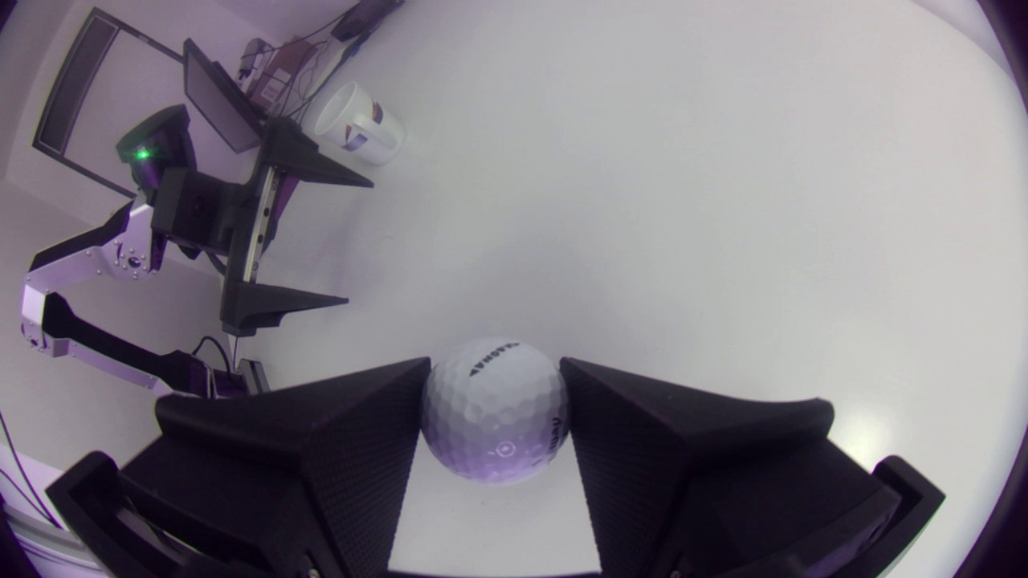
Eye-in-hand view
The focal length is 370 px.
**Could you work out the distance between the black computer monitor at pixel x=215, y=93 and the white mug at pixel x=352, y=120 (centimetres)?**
68.7

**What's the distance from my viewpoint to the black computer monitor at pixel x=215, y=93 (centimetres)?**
64.8

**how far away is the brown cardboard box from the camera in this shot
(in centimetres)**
155.8

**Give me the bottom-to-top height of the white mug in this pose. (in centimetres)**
10.0

